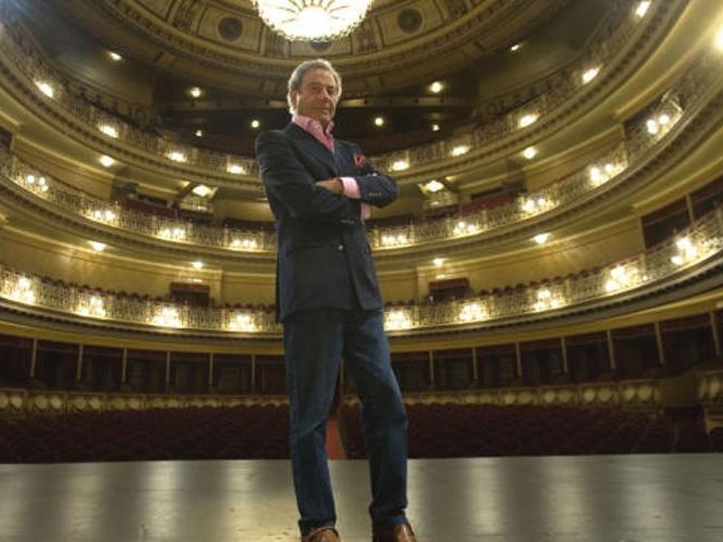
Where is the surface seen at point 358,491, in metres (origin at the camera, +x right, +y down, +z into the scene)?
(-0.02, 0.96, 2.34)

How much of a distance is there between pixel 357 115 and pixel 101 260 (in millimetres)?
11696

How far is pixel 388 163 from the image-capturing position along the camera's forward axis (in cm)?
2033

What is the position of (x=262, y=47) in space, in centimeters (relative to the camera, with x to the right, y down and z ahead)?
(-398, -891, 2115)

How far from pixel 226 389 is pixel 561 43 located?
16.8 metres

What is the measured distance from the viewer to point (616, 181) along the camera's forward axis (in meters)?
14.0

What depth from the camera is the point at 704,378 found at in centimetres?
1179

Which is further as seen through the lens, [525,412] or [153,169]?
[153,169]

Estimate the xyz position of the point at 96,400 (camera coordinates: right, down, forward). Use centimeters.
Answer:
(-742, 363, 1445)

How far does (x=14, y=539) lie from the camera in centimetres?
145

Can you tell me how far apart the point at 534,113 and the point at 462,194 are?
12.6 feet

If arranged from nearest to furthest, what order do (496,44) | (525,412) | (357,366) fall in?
1. (357,366)
2. (525,412)
3. (496,44)

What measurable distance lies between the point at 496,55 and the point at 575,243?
820 centimetres

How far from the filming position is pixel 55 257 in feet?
51.2

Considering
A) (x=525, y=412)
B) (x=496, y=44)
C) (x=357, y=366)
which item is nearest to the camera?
(x=357, y=366)

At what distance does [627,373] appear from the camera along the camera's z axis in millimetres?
15050

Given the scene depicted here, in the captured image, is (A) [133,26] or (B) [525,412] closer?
(B) [525,412]

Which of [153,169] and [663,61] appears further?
[153,169]

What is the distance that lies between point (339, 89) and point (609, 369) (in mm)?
15714

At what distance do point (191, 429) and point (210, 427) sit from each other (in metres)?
0.47

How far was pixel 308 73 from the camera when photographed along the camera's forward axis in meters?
1.84

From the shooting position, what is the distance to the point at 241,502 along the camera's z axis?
6.71 ft

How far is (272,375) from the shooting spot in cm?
1877
